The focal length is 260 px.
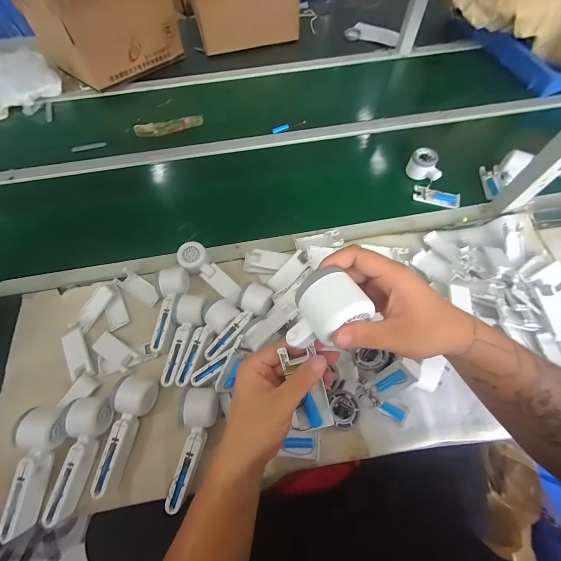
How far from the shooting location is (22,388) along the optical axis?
47.4 cm

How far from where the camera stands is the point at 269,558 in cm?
41.3

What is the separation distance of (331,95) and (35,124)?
983 millimetres

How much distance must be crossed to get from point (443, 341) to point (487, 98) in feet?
3.537

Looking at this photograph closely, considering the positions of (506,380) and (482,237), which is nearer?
(506,380)

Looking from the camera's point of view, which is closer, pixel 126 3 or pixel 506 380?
pixel 506 380

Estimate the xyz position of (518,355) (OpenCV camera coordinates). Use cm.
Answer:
(21.7, 6.8, 24.1)

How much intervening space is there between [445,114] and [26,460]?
1.208 m

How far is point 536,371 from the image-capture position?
0.792 ft

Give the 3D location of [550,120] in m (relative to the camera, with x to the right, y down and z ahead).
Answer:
(0.711, -0.423, 0.695)

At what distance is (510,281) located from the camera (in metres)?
0.504

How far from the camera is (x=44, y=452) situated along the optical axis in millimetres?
412

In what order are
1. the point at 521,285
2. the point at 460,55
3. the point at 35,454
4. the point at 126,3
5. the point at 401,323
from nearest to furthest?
the point at 401,323 < the point at 35,454 < the point at 521,285 < the point at 126,3 < the point at 460,55

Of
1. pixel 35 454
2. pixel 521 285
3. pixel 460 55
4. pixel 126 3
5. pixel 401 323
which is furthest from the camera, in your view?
pixel 460 55

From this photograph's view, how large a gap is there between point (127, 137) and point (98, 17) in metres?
0.304

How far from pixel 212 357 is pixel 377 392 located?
0.283 meters

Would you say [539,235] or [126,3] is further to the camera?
[126,3]

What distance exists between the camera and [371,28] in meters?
0.958

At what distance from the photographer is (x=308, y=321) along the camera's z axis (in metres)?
0.245

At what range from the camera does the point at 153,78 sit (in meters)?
0.913

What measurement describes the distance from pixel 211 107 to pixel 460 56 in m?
0.827

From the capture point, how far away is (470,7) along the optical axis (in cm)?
72.0

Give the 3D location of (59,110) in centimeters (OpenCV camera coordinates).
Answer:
(-69.8, -53.8, 83.3)
